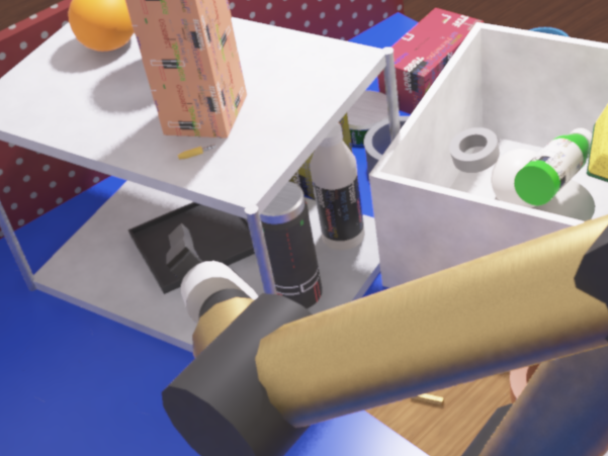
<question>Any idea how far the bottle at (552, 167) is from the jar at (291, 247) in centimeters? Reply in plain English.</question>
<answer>28.0cm or so.</answer>
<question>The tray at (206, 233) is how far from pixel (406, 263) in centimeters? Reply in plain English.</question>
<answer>Roughly 26.9cm.</answer>
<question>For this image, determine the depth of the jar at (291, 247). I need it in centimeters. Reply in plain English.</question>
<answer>Somewhere near 110.5cm.</answer>
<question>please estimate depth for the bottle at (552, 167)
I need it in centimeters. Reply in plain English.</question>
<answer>Looks like 105.7cm.</answer>
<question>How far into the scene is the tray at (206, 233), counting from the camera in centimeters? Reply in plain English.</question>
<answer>129.2cm, roughly.</answer>
